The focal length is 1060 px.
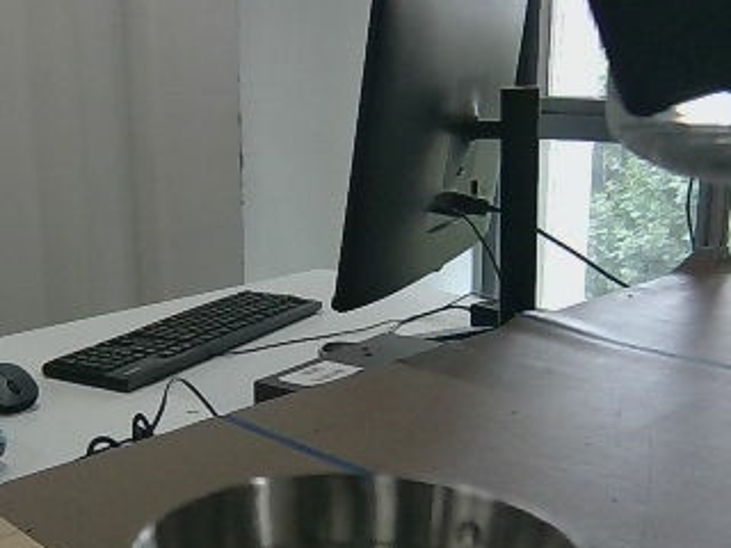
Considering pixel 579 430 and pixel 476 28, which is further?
pixel 476 28

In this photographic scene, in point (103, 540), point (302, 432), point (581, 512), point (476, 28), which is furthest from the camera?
point (476, 28)

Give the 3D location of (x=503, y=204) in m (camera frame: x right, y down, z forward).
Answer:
(0.152, -0.076, 1.209)

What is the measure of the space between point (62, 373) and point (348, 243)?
44.7 cm

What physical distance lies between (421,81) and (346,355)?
0.961 feet

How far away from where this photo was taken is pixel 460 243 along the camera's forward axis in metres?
1.295

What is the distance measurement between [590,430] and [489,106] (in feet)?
1.867

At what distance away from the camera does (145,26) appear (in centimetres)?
251.8

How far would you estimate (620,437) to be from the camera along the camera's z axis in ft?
2.616

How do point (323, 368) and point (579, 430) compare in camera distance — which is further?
point (323, 368)

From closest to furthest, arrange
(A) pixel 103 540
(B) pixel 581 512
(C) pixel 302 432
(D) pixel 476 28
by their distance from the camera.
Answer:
(A) pixel 103 540
(B) pixel 581 512
(C) pixel 302 432
(D) pixel 476 28

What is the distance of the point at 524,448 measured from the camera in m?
0.769

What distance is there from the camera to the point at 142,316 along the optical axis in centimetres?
153.5

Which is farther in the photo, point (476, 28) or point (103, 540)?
point (476, 28)

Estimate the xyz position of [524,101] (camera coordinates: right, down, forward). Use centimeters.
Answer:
(16.8, -18.4, 117.9)

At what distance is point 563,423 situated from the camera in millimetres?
823

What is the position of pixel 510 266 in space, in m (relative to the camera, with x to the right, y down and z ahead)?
(0.161, -0.008, 1.218)

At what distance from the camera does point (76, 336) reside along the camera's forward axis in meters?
1.429

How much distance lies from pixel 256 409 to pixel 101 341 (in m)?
0.561

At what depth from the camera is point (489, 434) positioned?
799mm

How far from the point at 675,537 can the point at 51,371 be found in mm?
835

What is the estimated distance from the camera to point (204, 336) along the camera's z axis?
4.485ft
